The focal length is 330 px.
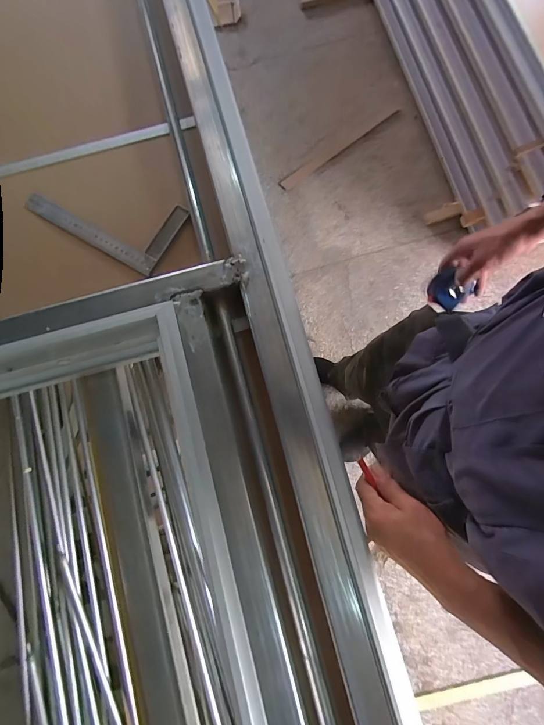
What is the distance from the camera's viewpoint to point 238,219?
448 millimetres

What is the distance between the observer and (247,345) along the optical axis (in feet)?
1.550

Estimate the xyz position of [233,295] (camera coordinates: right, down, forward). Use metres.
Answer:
(-0.054, -0.096, 0.466)

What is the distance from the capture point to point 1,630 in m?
1.247

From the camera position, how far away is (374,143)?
1601 mm

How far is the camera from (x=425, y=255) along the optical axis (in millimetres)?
1476

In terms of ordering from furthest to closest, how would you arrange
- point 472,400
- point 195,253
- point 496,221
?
point 496,221 → point 195,253 → point 472,400

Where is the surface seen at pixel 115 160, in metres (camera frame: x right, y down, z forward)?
(-0.263, -0.342, 0.551)

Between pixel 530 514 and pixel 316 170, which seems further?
pixel 316 170

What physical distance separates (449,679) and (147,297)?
1635mm

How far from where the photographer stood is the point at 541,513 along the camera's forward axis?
0.225 metres

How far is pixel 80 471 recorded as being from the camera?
1163 mm

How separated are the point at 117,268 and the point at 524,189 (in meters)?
1.421

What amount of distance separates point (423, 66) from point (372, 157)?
1.351ft

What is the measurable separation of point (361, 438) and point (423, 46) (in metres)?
1.727

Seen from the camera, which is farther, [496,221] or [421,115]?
[421,115]

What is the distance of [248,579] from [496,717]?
1504 mm

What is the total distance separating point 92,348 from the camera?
0.426m

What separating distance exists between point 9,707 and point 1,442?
95.1 cm

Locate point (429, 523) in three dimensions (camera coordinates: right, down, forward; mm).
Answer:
(176, 180, 365)

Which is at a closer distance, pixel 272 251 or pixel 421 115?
pixel 272 251

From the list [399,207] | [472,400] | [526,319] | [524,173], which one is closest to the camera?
[526,319]

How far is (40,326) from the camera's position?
1.383ft
